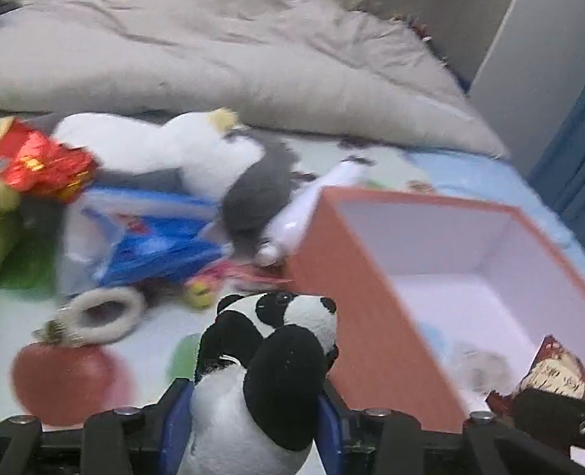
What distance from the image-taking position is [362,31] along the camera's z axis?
1.318 meters

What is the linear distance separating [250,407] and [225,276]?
35.6 cm

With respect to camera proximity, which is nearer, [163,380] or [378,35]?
[163,380]

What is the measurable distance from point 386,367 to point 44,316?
0.290 meters

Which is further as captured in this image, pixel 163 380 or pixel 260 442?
pixel 163 380

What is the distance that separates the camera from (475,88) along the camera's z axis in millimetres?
1967

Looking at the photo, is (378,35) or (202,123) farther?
(378,35)

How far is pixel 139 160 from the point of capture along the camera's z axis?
424 mm

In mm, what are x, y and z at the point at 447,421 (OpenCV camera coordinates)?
(104, 119, 286)

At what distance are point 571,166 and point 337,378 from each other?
2.427 m

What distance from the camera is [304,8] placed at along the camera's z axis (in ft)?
3.942

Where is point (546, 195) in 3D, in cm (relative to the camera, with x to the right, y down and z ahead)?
(142.6, -25.7, 239.4)

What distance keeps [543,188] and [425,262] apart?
2.232 m

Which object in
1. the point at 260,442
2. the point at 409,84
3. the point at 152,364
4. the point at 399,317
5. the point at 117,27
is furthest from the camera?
the point at 409,84

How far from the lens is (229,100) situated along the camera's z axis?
69.2cm

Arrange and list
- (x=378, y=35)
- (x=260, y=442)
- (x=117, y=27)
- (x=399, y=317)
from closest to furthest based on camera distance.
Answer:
(x=260, y=442), (x=399, y=317), (x=117, y=27), (x=378, y=35)

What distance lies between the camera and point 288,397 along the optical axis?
13.0 centimetres

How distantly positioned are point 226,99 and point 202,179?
28.0cm

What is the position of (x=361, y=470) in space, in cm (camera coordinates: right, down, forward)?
(1.7, 5.4, 10.1)

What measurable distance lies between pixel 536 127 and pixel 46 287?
8.102 ft

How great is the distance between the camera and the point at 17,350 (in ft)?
1.096

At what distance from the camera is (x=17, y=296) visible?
14.68 inches

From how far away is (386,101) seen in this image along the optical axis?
84.3cm
